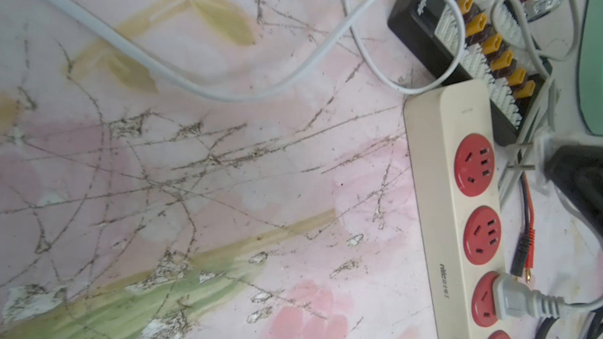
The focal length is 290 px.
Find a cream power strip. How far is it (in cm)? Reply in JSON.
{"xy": [447, 119], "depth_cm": 17.2}
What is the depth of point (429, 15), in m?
0.172
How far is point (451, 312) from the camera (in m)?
0.207
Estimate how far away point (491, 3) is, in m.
0.195
